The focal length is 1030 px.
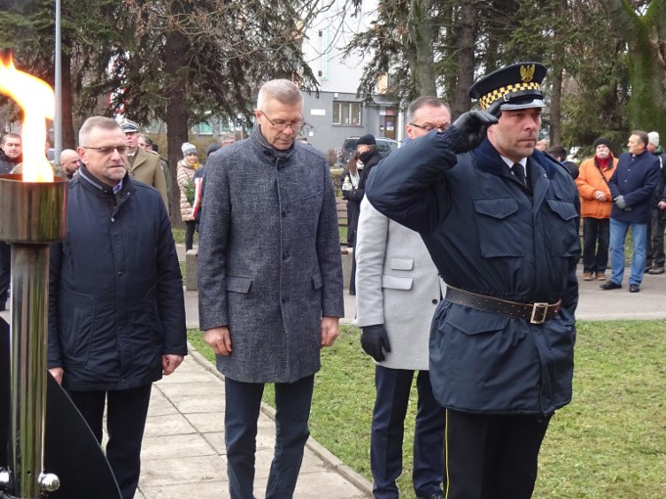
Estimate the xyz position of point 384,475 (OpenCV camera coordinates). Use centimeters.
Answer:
(25, 111, 505)

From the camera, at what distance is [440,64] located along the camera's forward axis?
23.4 m

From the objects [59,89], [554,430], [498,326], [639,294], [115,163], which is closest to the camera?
[498,326]

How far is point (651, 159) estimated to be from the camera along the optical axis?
13.9m

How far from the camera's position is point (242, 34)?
21080mm

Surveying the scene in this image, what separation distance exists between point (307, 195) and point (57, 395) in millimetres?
3105

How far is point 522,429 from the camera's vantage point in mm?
3894

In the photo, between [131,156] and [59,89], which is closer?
[131,156]

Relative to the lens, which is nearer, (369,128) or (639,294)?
(639,294)

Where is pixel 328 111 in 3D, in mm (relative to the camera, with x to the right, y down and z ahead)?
(-298, -8518, 63706)

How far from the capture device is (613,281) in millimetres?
14159

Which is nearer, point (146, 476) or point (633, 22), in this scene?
point (146, 476)

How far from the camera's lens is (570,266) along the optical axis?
3947 mm

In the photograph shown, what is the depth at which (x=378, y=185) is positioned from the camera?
372cm

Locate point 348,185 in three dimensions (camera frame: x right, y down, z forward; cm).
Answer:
(23, -95, 1526)

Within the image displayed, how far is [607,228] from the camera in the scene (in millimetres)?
14918

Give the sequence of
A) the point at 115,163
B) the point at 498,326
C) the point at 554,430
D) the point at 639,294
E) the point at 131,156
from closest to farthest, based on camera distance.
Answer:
the point at 498,326
the point at 115,163
the point at 554,430
the point at 131,156
the point at 639,294

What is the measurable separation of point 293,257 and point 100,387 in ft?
3.42

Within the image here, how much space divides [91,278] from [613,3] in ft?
49.0

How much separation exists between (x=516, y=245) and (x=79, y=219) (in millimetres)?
1850

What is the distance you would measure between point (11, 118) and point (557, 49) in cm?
1264

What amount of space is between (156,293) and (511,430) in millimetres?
1673

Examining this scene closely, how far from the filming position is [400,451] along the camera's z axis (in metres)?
5.15
